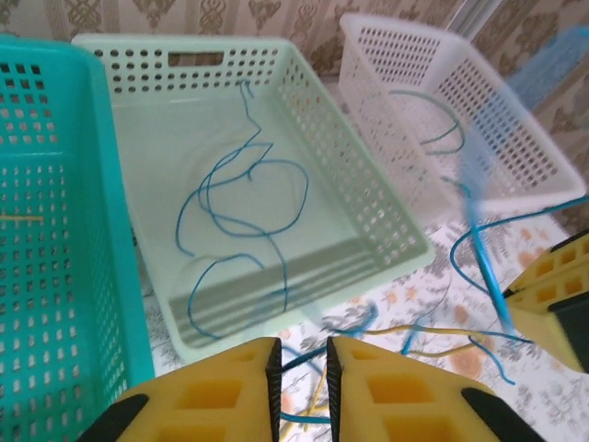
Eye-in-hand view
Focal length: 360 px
Since the pale green basket at (354, 239) won't move, the teal basket at (75, 343) must go to the right in the image to meet it.
The vertical direction in the picture that takes the teal basket at (75, 343) to the pale green basket at (354, 239) is up.
Compared with the teal basket at (75, 343), the pale green basket at (354, 239) is, in distance from the camera, farther.
